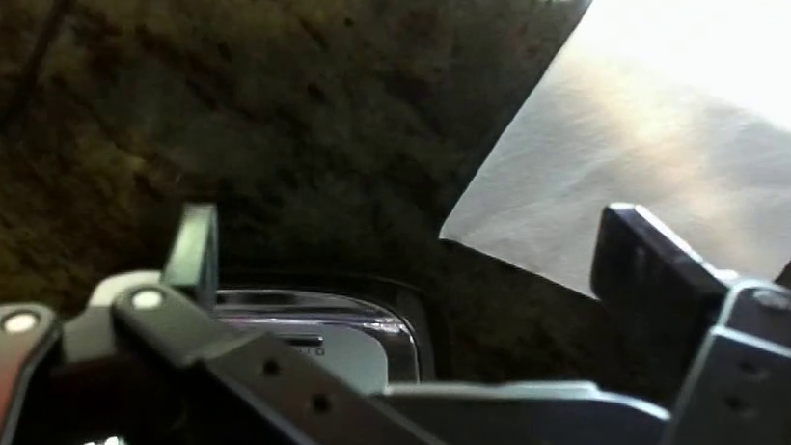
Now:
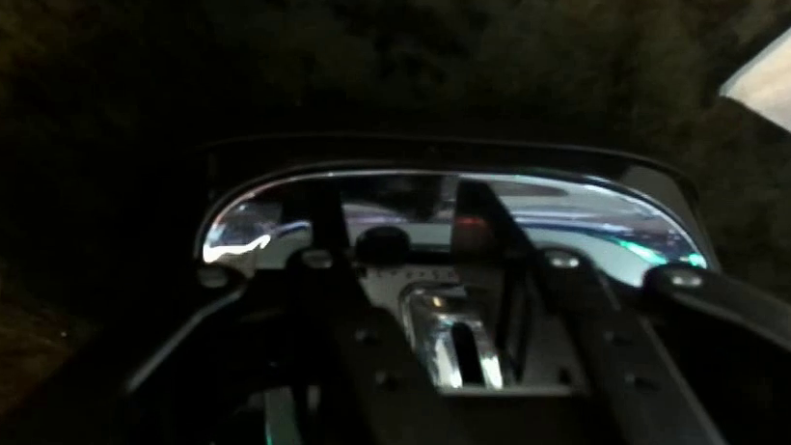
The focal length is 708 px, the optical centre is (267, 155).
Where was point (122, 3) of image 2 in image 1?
[73, 203]
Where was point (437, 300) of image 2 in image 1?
hidden
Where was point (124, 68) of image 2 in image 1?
[79, 241]
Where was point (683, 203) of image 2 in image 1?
[416, 307]
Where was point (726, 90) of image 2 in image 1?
[444, 234]
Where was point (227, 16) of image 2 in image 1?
[132, 207]
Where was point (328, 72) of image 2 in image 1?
hidden
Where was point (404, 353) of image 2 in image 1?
on the gripper
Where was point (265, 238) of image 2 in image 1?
hidden
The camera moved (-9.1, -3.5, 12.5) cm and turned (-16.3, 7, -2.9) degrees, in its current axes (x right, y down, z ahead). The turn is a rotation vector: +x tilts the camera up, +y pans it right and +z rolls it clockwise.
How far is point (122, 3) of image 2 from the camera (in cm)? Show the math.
In image 1: (73, 203)
Lens distortion: small
With the camera's turn undone = (73, 203) rotated by (16.3, -7, 2.9) degrees = (-27, -17)
Shift in x = -27 - 122 = -149 px
Pixels from centre = -27 - 267 = -294 px
Depth = (focal length * move right - pixels from centre * move ahead) / shift = (708 * (-9.1) - (-294) * 12.5) / (-149) = (-6442.8 - (-3675)) / (-149) = -2767.8 / (-149) = 18.6 cm
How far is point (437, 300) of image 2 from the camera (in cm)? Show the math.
In image 1: hidden, so can't triangulate
Depth: about 17.4 cm
